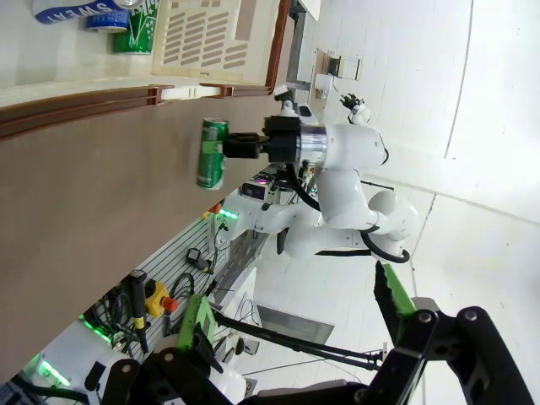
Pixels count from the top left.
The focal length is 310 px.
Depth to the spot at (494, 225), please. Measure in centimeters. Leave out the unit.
402.3
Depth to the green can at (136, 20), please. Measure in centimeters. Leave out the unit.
30.2
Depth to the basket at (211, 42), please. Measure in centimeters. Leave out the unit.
38.3
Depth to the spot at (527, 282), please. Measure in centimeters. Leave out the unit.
403.1
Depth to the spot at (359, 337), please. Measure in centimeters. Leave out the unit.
340.4
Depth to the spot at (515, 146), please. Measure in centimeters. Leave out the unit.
353.0
